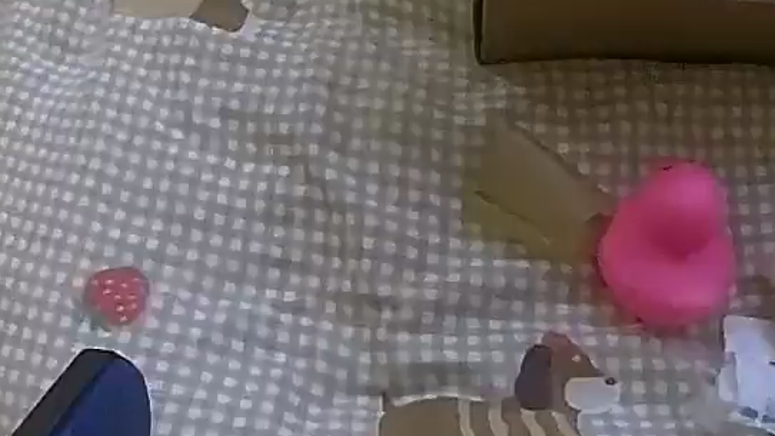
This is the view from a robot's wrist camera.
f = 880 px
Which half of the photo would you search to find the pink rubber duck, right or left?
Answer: right
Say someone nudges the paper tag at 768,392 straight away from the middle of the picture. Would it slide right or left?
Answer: right
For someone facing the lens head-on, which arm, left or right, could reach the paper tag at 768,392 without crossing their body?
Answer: left
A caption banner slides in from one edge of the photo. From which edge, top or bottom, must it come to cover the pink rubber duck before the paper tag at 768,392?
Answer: top
